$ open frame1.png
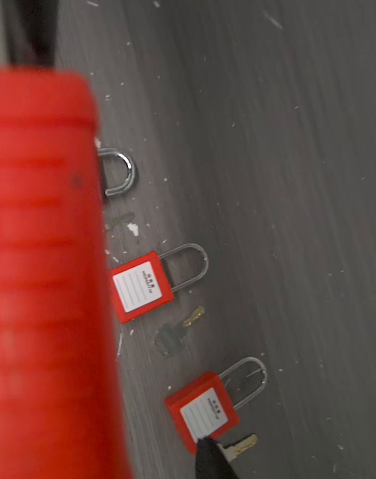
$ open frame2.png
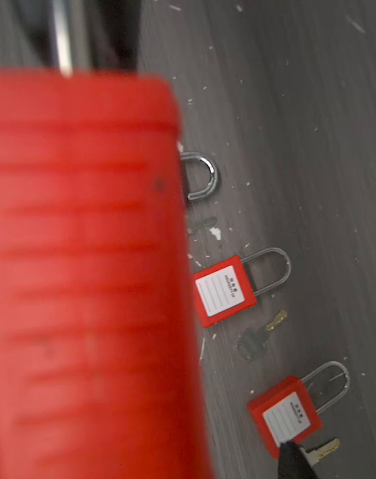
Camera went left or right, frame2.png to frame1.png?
Right.
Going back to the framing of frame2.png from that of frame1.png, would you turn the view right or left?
Left.
